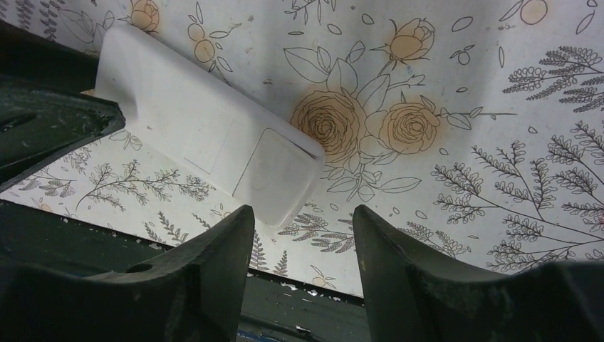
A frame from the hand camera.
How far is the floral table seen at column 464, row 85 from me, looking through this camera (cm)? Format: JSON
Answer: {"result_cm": 13.8}
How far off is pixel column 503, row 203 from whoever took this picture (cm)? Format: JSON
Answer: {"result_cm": 15.2}
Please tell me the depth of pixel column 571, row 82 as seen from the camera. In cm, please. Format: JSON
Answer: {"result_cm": 12.6}
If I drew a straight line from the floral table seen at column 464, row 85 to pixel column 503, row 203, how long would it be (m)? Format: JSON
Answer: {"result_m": 0.063}
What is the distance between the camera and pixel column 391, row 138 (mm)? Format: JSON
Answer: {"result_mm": 156}
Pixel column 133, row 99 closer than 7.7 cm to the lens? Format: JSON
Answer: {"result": false}
